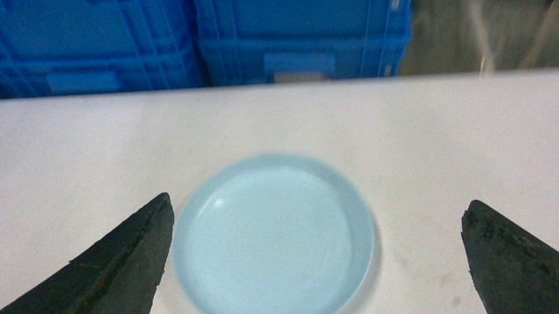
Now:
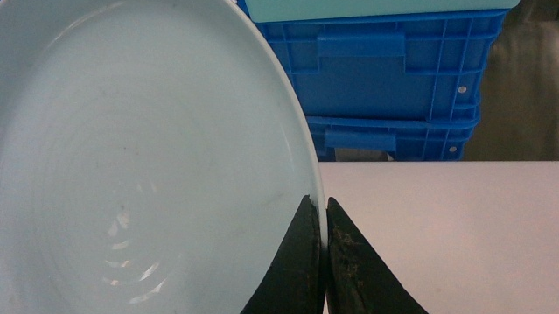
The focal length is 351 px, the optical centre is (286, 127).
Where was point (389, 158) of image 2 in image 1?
[328, 81]
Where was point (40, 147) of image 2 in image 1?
out of view
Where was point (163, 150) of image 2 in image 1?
out of view
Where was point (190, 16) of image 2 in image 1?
out of view
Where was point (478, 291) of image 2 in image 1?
[418, 177]
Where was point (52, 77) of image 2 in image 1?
out of view
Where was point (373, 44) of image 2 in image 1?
out of view
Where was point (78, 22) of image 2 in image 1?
out of view
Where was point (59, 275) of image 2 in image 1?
out of view
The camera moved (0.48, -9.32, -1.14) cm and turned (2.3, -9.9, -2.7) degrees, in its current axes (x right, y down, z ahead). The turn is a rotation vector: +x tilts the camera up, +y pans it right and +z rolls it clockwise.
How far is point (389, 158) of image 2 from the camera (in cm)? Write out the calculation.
Match in image 1: (328, 81)
Lens distortion: small
Corrected for the turn = (328, 81) rotated by (-2.3, 9.9, 2.7) degrees = (393, 97)
Shift in y = 97 − 158 = -61 px
Pixels from centre = 97 − 127 = -30 px
Depth = (focal length × move down − pixels from centre × move ahead) ÷ shift = (351 × (-9.32) − (-30) × (-1.14)) ÷ (-61) = (-3271.32 − 34.2) ÷ (-61) = -3305.52 ÷ (-61) = 54.2 cm
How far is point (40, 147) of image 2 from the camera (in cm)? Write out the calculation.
Match in image 1: out of view, so can't triangulate
Depth ≈ 14.4 cm
